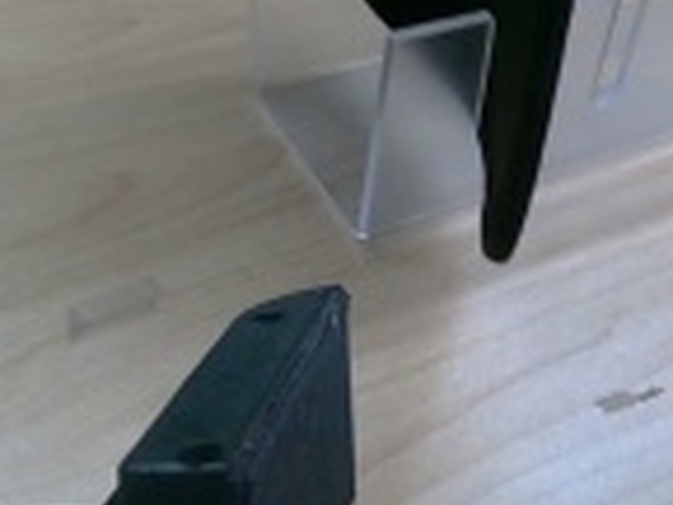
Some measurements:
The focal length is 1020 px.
Depth to pixel <441, 282>, please. Roughly is fine.
27 cm
Depth reading at pixel <273, 72>? Roughly is fine.
30 cm
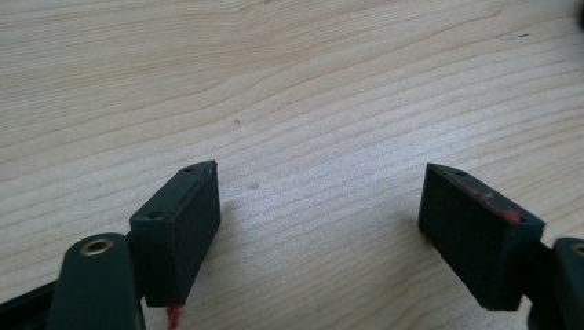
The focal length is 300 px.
Depth to pixel <357, 15>, please. Roughly is fine.
16 cm
Depth reading at pixel <471, 138>? Roughly is fine.
13 cm
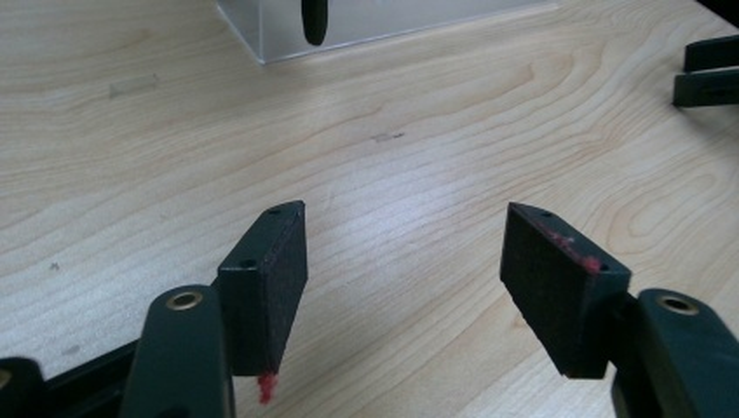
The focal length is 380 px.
Depth to pixel <642, 162>, please. Roughly is fine.
24 cm
Depth reading at pixel <628, 164>? Roughly is fine.
24 cm
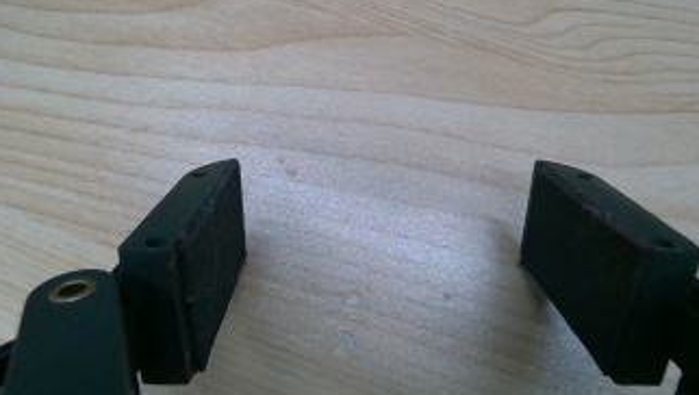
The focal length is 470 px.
Depth to pixel <697, 92>, please. Roughly is fine.
13 cm
Depth reading at pixel <53, 3>? Roughly is fine.
14 cm
